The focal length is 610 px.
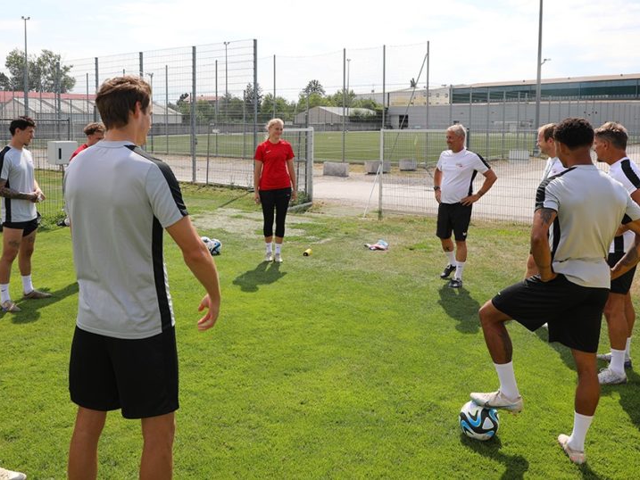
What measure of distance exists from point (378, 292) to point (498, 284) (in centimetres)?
171

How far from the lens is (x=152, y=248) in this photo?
8.31ft

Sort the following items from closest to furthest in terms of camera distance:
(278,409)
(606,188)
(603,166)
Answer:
(606,188), (278,409), (603,166)

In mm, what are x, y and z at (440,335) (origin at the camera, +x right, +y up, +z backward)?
(1152, -913, -5935)

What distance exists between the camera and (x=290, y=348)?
17.9ft

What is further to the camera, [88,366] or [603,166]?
[603,166]

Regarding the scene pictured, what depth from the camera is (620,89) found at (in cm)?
6987

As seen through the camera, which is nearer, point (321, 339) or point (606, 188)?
point (606, 188)

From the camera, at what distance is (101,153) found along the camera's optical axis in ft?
8.01

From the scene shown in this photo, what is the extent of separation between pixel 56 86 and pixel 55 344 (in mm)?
20770

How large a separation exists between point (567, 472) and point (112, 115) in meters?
3.16

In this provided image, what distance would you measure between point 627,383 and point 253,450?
3110mm

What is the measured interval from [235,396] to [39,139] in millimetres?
16346

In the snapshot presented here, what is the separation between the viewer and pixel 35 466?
3.47 metres

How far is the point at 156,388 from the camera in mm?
2537

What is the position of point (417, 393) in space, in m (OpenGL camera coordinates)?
(0.72, -1.15, -4.59)

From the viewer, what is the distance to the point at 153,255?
8.34 feet

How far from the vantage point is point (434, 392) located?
15.2ft

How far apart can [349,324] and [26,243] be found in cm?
377

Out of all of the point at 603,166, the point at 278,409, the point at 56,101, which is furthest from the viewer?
the point at 56,101

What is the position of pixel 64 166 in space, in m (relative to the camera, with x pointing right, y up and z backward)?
(-5.96, 1.72, -13.91)

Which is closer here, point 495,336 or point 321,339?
point 495,336

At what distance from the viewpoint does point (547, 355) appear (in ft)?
18.1
